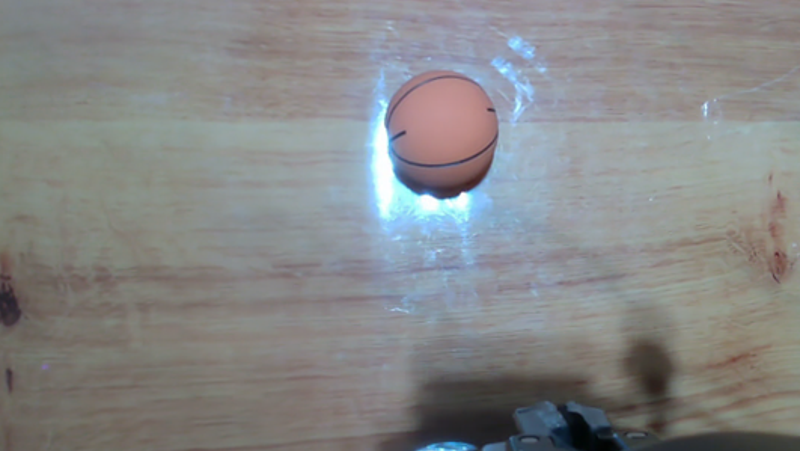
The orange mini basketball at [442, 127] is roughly 5.5 centimeters across.
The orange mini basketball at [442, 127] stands 5.6 centimeters high.
